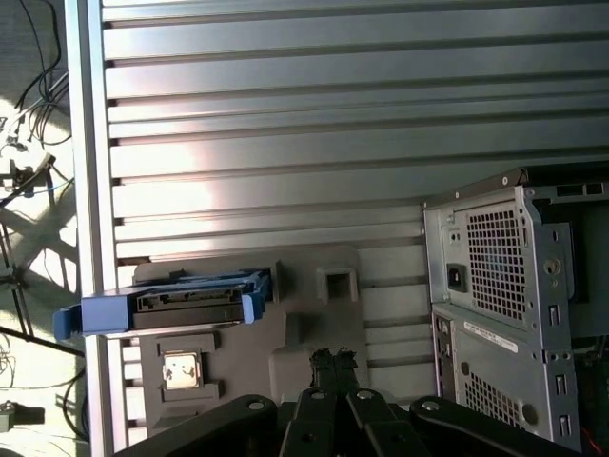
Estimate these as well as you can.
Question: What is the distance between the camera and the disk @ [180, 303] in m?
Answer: 0.216 m

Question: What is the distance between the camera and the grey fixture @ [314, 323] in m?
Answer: 0.367 m

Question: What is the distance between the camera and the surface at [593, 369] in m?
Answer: 0.360 m

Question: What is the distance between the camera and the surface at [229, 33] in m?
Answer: 0.376 m

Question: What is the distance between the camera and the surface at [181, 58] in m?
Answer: 0.375 m

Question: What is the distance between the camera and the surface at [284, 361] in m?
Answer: 0.227 m

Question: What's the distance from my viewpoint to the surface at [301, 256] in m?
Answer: 0.369 m

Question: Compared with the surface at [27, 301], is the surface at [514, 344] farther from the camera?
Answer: no

